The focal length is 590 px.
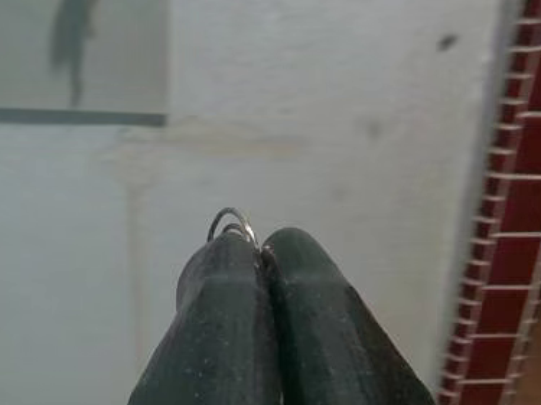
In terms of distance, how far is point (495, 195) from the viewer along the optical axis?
0.513 meters

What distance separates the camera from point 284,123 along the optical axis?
502mm

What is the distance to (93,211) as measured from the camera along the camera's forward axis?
0.508m

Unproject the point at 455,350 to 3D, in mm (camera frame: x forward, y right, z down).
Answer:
(560, 168, 137)

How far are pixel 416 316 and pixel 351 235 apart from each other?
0.106m

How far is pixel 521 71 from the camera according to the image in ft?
1.594

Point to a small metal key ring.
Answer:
[232,227]

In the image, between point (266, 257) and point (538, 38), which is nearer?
point (266, 257)

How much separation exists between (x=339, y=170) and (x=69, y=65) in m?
0.242

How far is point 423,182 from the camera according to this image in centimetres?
53.4

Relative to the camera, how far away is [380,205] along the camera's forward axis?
535 millimetres

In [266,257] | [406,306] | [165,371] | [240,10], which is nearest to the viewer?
[165,371]

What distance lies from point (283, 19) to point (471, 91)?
16.8 cm

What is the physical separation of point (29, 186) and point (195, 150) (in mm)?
148

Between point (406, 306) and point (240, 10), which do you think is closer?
point (240, 10)

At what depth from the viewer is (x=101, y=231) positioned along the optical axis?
0.515 m

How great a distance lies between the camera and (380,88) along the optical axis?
50.4 cm

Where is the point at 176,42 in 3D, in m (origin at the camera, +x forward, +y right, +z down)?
(0.469, -0.076, -0.128)
